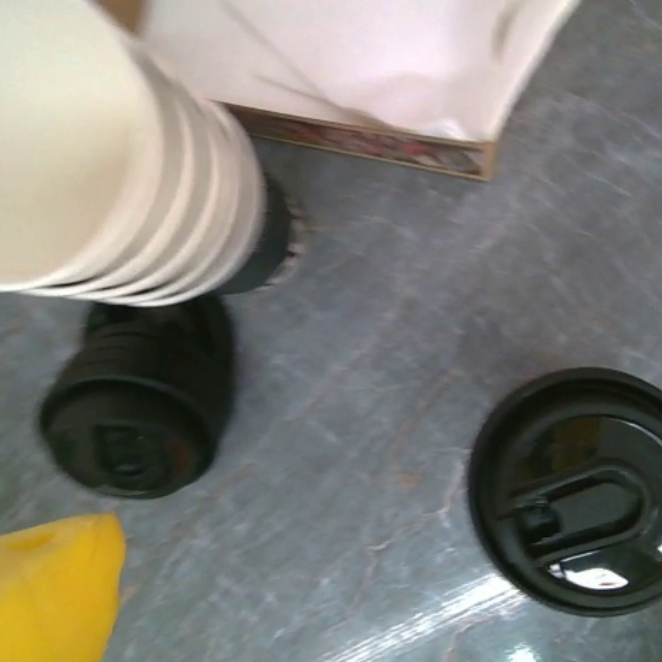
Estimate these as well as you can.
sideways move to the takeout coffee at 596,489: 2.5 inches to the right
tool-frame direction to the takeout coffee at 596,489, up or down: down
